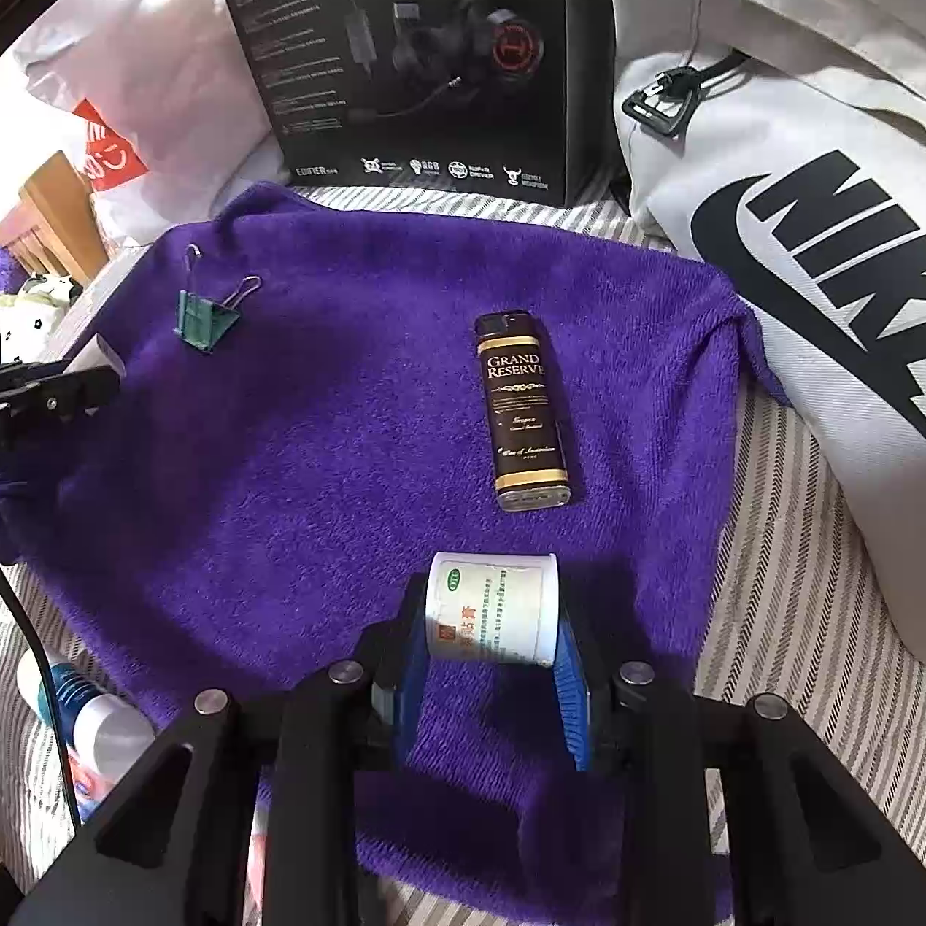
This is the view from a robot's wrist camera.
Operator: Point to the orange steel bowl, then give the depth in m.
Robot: This photo doesn't show any orange steel bowl.
